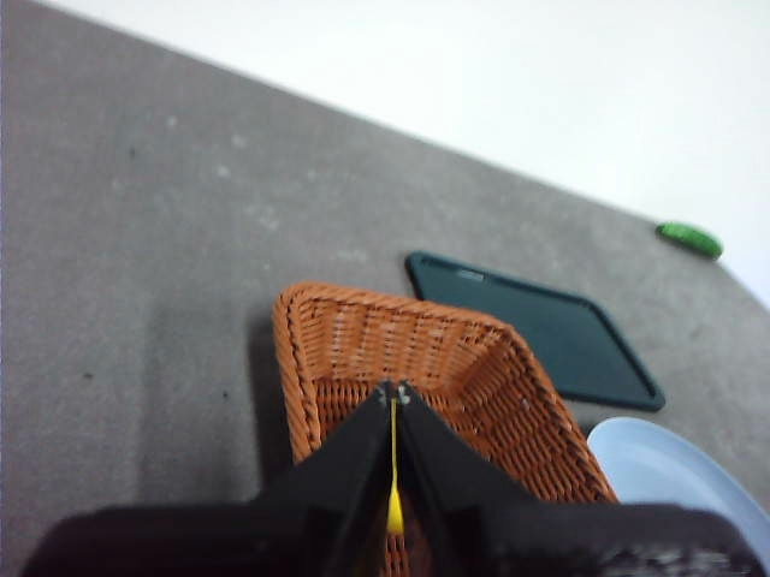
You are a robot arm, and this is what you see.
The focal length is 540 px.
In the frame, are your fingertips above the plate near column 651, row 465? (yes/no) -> yes
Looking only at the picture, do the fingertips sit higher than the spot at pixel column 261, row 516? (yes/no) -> yes
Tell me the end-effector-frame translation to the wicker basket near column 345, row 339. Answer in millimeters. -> 32 millimeters left, 86 millimeters down and 212 millimeters forward
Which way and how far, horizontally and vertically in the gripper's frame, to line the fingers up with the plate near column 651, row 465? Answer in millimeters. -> 223 millimeters right and 238 millimeters down
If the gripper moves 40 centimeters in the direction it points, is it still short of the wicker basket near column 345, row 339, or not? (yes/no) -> no
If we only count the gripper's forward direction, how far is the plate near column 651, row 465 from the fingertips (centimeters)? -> 27.7 centimeters
